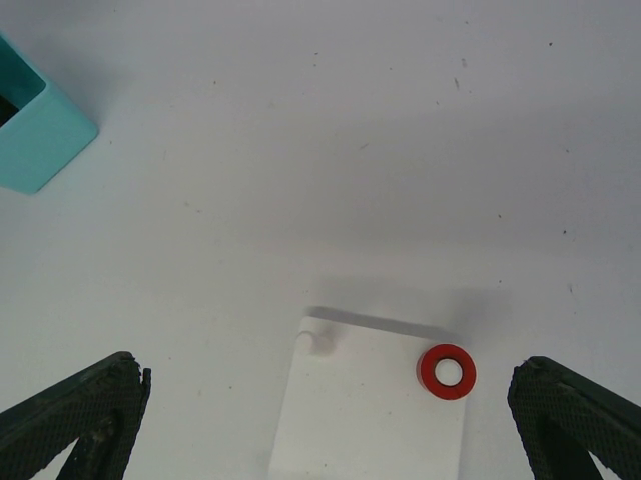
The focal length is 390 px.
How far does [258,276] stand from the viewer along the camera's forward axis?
12.66 inches

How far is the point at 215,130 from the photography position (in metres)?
0.375

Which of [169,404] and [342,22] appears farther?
[342,22]

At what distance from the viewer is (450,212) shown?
1.026 feet

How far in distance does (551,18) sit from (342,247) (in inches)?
11.31

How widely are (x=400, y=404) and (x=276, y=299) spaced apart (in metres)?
0.120

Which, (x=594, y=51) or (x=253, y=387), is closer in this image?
(x=253, y=387)

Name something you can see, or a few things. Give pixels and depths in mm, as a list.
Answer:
- red spring [447, 371]: 213 mm
- bare peg [316, 340]: 239 mm

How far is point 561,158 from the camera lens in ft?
1.024

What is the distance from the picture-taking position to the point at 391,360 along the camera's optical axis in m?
0.272

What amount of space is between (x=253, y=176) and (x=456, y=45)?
0.224m

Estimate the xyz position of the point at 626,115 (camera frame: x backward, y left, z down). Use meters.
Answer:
(-0.314, -0.247, -0.102)

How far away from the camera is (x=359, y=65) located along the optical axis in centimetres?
37.2

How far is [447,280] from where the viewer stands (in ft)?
0.972

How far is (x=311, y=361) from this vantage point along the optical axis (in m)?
0.281

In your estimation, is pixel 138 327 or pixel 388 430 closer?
pixel 388 430

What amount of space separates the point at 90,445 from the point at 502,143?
1.107ft

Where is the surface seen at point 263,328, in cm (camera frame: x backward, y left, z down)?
(-30.7, 4.6, 6.8)
